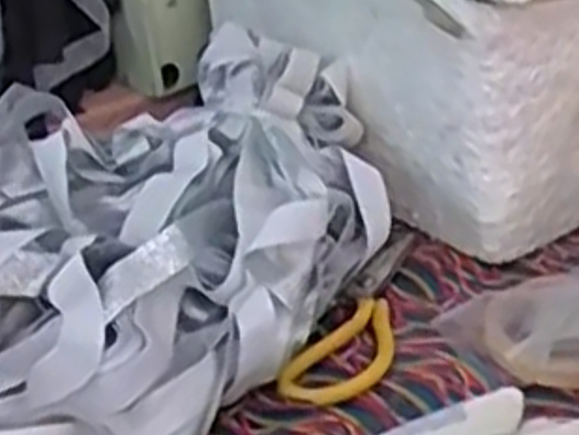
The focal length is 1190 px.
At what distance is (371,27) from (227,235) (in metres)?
0.204

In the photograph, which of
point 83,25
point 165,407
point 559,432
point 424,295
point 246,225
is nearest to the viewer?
point 559,432

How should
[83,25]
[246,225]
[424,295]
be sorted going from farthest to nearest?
[83,25] > [424,295] > [246,225]

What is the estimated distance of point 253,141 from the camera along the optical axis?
0.826 metres

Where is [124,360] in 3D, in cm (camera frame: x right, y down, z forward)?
(-8.7, 7.6, 63.7)

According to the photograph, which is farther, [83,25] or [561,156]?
[83,25]

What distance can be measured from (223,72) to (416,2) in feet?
0.519

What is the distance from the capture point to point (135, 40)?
1.037 m

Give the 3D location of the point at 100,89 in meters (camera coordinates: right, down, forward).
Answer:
(-0.168, -0.114, 1.060)

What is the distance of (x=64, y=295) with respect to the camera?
664 millimetres

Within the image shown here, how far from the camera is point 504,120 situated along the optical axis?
762 millimetres

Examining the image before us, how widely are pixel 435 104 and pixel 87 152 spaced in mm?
234

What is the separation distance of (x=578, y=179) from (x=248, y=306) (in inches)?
11.19

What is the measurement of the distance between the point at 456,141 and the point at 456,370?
156 millimetres

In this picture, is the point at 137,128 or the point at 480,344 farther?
the point at 137,128

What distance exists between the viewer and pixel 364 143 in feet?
2.825

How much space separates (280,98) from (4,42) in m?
0.289

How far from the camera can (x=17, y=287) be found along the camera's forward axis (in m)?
0.671

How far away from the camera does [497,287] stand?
30.19 inches

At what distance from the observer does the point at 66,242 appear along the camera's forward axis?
67.9 cm

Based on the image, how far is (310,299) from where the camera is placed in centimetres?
69.9

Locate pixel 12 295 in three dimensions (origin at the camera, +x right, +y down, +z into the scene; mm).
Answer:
(-154, 43, 671)

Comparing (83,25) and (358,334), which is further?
(83,25)
